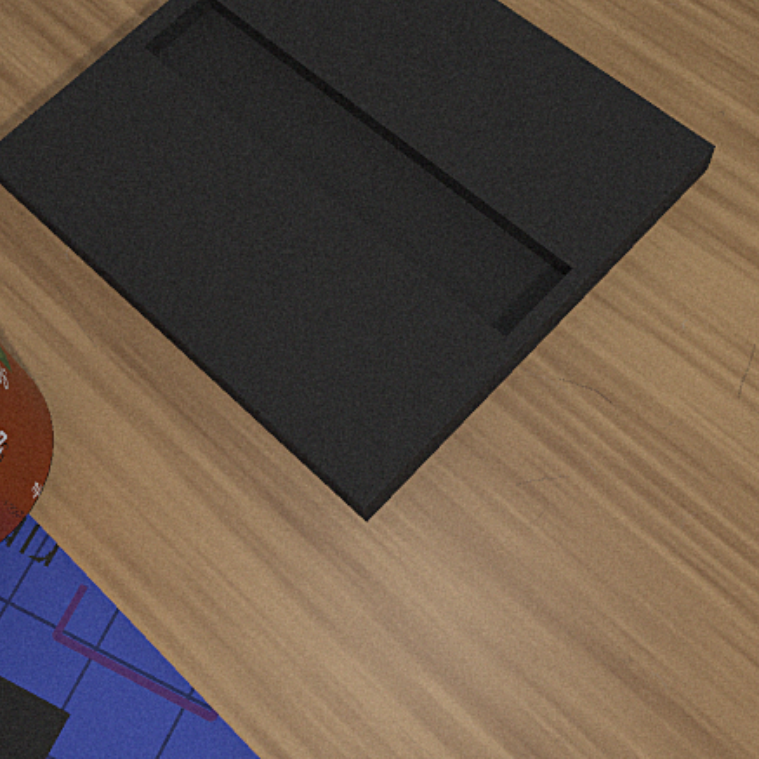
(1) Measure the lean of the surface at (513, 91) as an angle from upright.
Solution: 90 deg.
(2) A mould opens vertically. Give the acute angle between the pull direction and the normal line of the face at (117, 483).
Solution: 0 deg.
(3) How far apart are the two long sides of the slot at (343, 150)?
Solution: 31 millimetres.
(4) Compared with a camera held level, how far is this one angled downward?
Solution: 67 deg.
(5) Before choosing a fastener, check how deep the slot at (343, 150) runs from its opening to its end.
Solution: 8 millimetres.
